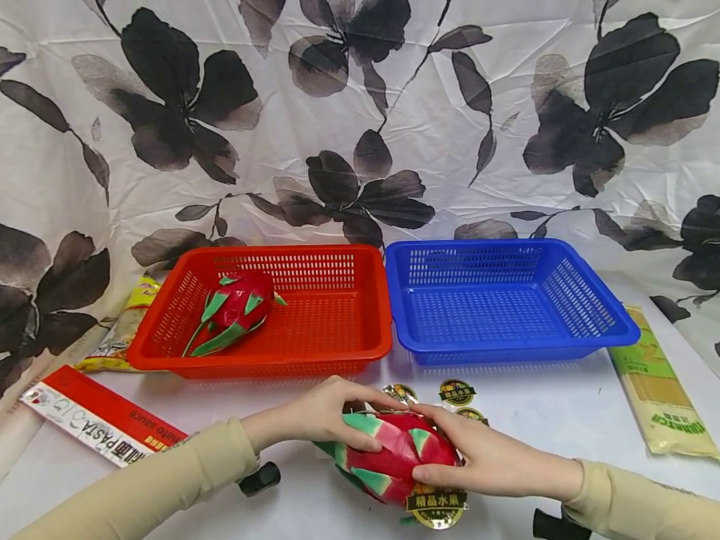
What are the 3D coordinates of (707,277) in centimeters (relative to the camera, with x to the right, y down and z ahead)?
(55.1, 1.3, 55.7)

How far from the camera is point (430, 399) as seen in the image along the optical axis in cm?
53.0

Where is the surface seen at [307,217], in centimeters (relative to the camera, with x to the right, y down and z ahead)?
(-10.1, -11.2, 70.5)

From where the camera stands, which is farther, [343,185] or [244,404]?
[343,185]

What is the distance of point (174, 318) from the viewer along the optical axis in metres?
0.578

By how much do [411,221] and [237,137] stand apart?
1.099 ft

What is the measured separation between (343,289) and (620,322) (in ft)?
1.505

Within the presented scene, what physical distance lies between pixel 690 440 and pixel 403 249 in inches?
19.60

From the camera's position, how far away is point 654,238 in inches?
22.60

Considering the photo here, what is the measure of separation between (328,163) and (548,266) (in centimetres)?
46.6

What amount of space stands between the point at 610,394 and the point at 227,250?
69.2 cm

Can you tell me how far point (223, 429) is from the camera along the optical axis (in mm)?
349

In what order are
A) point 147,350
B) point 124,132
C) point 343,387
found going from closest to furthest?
1. point 343,387
2. point 147,350
3. point 124,132

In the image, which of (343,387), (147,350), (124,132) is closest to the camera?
(343,387)

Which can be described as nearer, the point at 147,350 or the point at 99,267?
the point at 147,350

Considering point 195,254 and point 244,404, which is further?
point 195,254

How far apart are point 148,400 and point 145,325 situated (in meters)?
0.132

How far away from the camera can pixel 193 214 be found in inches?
27.01

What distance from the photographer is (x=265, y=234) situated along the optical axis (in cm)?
74.2

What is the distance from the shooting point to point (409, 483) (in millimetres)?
330

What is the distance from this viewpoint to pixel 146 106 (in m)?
0.552

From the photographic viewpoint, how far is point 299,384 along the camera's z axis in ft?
1.821

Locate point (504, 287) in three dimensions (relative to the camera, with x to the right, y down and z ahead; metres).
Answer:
(0.289, 0.038, 0.720)
